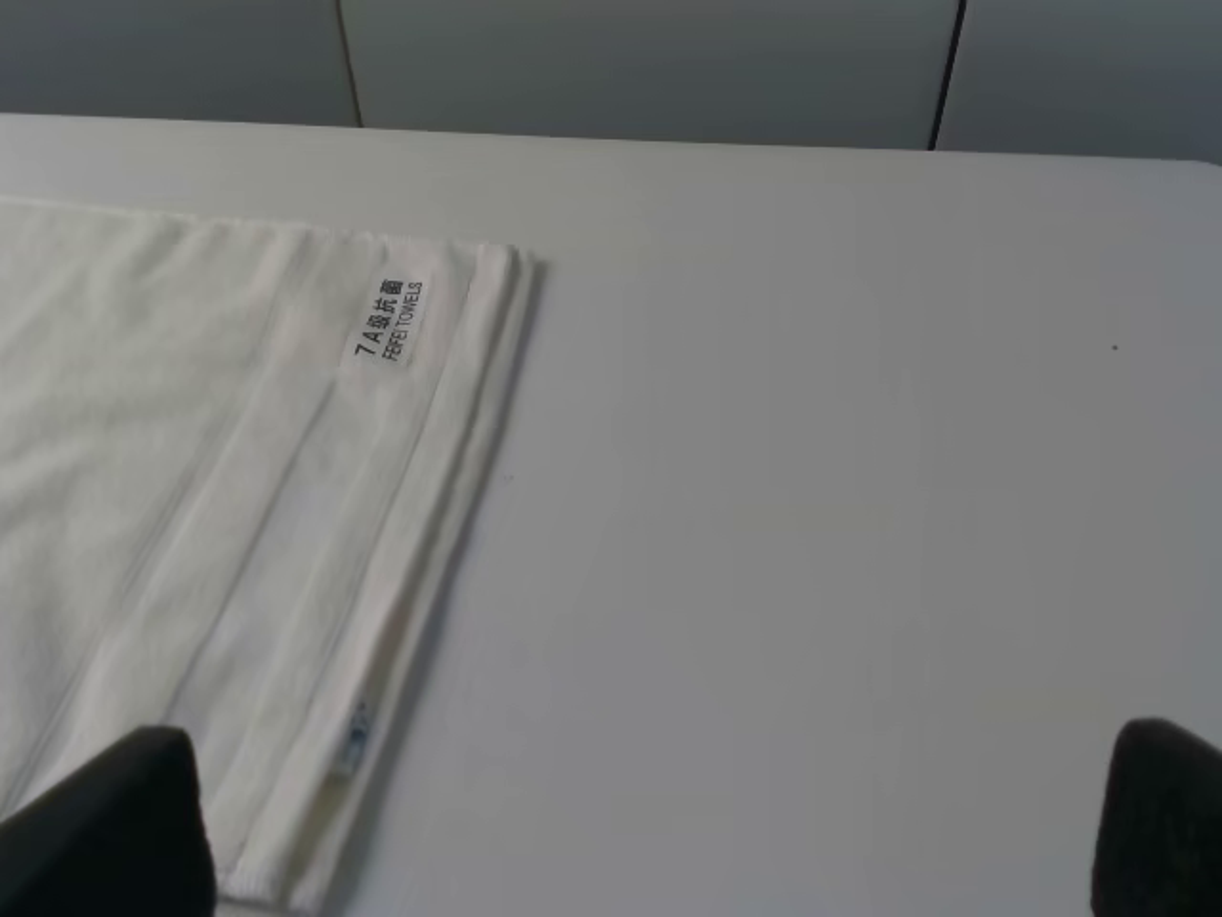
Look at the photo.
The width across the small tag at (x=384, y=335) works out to 0.03 m.
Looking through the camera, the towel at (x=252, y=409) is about 0.52 m away.
